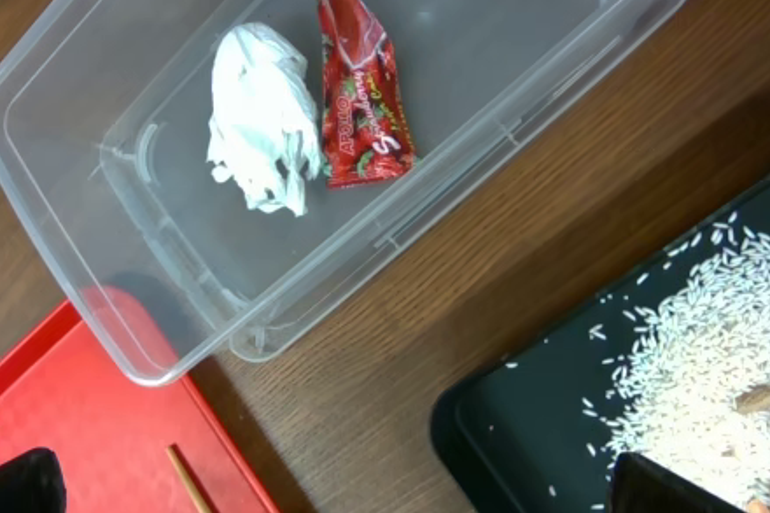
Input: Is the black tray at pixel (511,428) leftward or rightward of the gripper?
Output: Looks like right.
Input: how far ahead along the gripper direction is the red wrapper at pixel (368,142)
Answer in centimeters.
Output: Looks like 24.0 centimeters.
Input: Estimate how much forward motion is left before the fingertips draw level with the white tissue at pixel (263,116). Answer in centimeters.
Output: 25.4 centimeters forward.
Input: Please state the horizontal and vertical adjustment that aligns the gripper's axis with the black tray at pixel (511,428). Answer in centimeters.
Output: Go 9.5 centimeters right and 13.3 centimeters down.
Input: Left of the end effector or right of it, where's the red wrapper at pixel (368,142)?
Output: Right, that's it.
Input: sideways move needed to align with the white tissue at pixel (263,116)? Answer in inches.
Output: Should be 1.6 inches left.
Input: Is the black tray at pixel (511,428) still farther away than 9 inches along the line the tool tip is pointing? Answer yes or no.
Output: No
